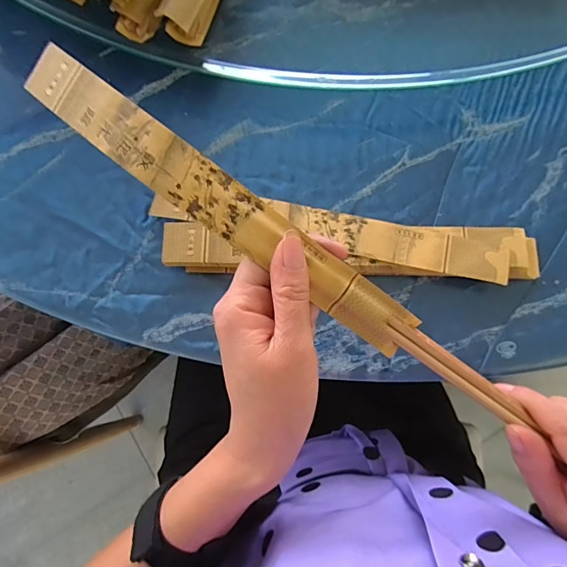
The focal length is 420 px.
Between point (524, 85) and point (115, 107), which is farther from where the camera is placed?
point (524, 85)

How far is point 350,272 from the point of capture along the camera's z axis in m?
0.229

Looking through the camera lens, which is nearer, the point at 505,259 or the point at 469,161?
the point at 505,259

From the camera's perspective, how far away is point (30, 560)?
89.7cm

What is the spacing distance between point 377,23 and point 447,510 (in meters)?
0.384

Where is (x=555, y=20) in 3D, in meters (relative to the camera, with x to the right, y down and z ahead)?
(0.242, -0.233, 0.387)

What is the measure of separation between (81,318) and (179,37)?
219 millimetres

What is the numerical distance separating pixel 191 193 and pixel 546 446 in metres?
0.239

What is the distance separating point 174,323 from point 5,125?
0.215 metres

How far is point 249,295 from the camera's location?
8.65 inches

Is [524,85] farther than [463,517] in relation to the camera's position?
Yes

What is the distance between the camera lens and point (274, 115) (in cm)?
35.2

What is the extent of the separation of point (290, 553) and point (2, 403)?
16.83 inches

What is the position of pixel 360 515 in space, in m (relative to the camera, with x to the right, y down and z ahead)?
(0.050, 0.151, 0.273)

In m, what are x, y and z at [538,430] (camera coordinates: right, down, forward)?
(0.144, 0.083, 0.240)

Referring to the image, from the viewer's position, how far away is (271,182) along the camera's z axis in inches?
13.29

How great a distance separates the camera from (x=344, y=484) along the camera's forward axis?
1.088 feet

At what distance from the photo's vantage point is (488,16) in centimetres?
38.6

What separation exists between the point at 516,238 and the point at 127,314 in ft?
0.959

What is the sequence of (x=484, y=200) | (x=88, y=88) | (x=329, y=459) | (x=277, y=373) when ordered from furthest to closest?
(x=329, y=459) → (x=484, y=200) → (x=88, y=88) → (x=277, y=373)

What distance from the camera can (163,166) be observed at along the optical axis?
22.0cm

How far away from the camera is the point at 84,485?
94.1cm

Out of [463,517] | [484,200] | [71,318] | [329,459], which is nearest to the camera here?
[463,517]
